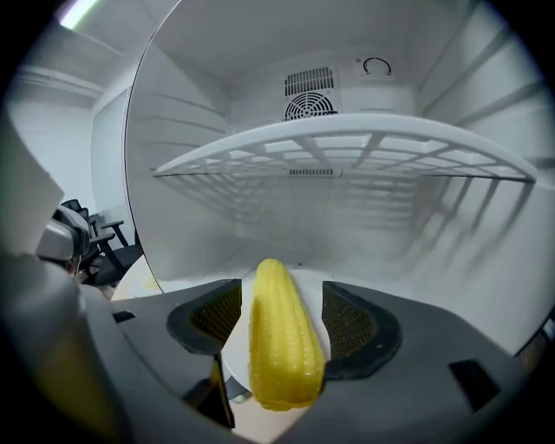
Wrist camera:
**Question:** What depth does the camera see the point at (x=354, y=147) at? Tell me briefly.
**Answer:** It's roughly 2.5 inches from the lens.

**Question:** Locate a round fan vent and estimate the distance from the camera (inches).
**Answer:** (x=310, y=106), 6.5 inches

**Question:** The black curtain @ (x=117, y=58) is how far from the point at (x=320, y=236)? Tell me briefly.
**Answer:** I can't answer that: there isn't a black curtain in the photo.

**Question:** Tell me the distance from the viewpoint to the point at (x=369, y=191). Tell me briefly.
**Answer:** Roughly 6.7 inches from the viewpoint.

